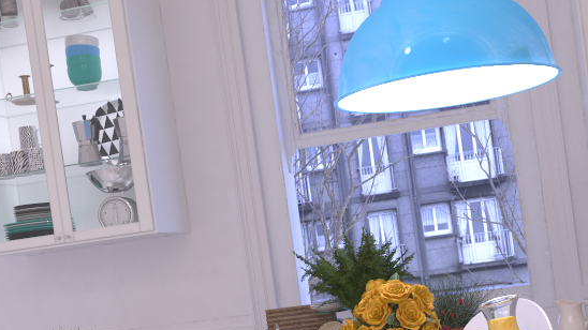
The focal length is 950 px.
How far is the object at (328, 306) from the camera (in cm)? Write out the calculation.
Edge pixels: (310, 307), (342, 304)
Physical size ≈ 13.0 cm
Size in pixels = √((342 − 310)² + (307 − 304)²) = 32 px
Distance from the camera = focal length × physical size ÷ size in pixels = 950 × 13.0 ÷ 32 = 385.9 cm
